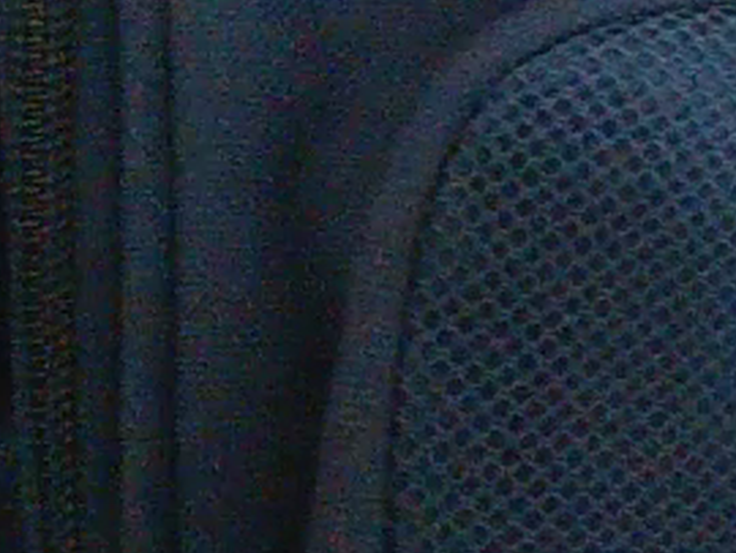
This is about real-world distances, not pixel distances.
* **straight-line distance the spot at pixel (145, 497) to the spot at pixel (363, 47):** 4.9 centimetres
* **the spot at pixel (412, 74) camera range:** 11.3 centimetres
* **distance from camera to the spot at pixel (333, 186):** 10.9 centimetres
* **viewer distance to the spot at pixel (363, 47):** 11.2 centimetres
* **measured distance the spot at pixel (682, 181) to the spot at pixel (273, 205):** 4.0 centimetres
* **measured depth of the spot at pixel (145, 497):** 10.1 centimetres
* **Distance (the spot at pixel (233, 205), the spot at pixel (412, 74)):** 2.4 centimetres
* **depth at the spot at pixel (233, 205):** 10.5 centimetres
